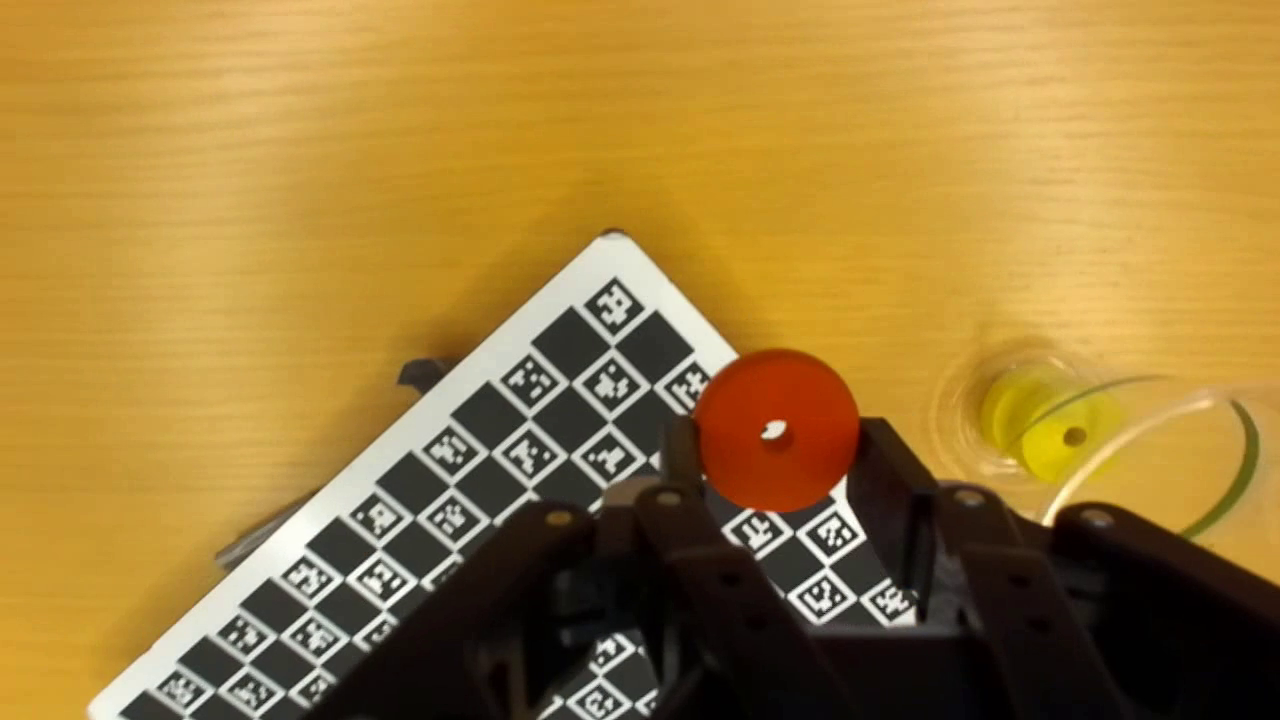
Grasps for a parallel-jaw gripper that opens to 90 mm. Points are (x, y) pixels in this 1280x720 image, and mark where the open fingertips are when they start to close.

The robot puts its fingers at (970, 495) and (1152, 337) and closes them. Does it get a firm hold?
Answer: Yes

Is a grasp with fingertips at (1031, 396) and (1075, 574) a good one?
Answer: No

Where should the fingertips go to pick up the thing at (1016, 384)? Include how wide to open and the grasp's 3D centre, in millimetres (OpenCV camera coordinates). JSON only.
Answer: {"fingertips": [[1059, 332], [1105, 467]], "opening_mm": 56, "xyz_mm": [157, 13, 261]}

